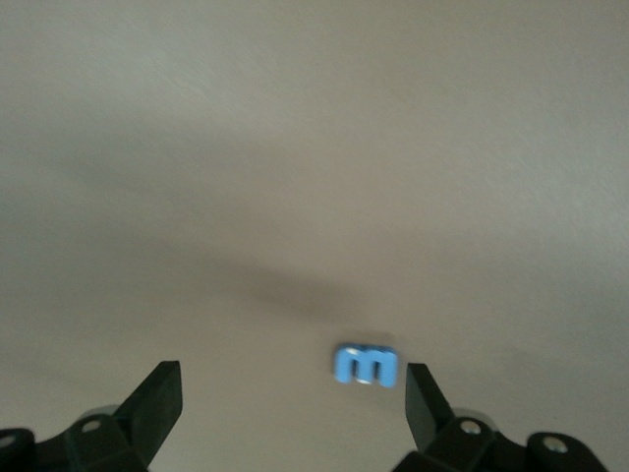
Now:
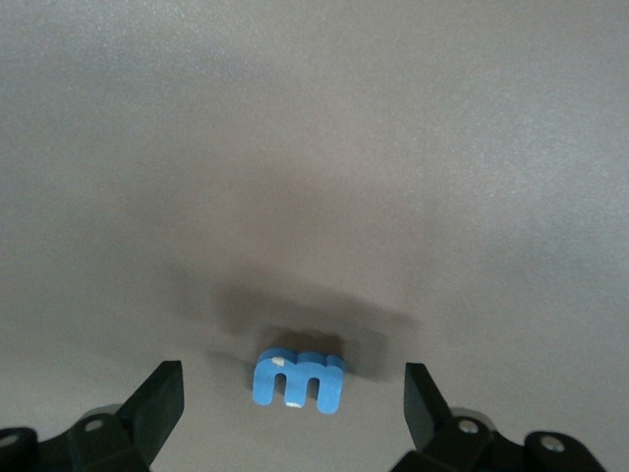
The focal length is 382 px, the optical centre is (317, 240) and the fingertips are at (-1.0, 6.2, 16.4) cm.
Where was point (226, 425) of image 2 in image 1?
[317, 399]
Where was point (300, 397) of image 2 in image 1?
[367, 376]
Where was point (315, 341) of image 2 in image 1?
[376, 337]
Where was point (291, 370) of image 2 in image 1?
[360, 356]
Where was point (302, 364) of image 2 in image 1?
[368, 352]
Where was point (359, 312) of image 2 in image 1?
[401, 316]
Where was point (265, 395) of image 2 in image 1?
[343, 376]
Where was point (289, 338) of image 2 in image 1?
[357, 335]
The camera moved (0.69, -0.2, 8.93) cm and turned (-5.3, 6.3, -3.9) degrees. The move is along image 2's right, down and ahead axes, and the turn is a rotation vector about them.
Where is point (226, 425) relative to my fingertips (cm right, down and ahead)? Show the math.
Match in image 1: (317, 399)
Lens distortion: small
Without the rotation = (317, 399) rotated by (5.3, -6.3, 3.9) degrees = (266, 358)
Disparity in y = 358 - 425 = -67 px
Pixels from centre = 358 - 240 = 118 px
Depth = (focal length · move down - pixels from centre · move ahead) / disparity = (382 · (-0.2) - 118 · 8.93) / (-67) = (-76.4 - 1053.74) / (-67) = -1130.14 / (-67) = 16.9 cm
Right of the camera = (x - centre x) · depth / focal length = (226 - 317) · 16.9 / 382 = -4.0 cm
Down from the camera = (y - centre y) · depth / focal length = (425 - 240) · 16.9 / 382 = 8.2 cm
Offset = (right, down, depth) - fingertips = (-4.0, 8.2, 16.9) - (-1.0, 6.2, 16.4) = (-3.0, 2.0, 0.5) cm
If I closed now, would that point be between the fingertips? no
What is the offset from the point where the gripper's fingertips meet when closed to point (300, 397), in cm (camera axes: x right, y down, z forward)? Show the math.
Match in image 1: (367, 376)
Lens distortion: small
Without the rotation = (367, 376) rotated by (5.3, -6.3, 3.9) degrees = (316, 338)
Disparity in y = 338 - 397 = -59 px
Pixels from centre = 338 - 240 = 98 px
Depth = (focal length · move down - pixels from centre · move ahead) / disparity = (382 · (-0.2) - 98 · 8.93) / (-59) = (-76.4 - 875.14) / (-59) = -951.54 / (-59) = 16.1 cm
Right of the camera = (x - centre x) · depth / focal length = (300 - 317) · 16.1 / 382 = -0.7 cm
Down from the camera = (y - centre y) · depth / focal length = (397 - 240) · 16.1 / 382 = 6.6 cm
Offset = (right, down, depth) - fingertips = (-0.7, 6.6, 16.1) - (-1.0, 6.2, 16.4) = (0.3, 0.4, -0.3) cm
If I closed now, would that point be between the fingertips? yes
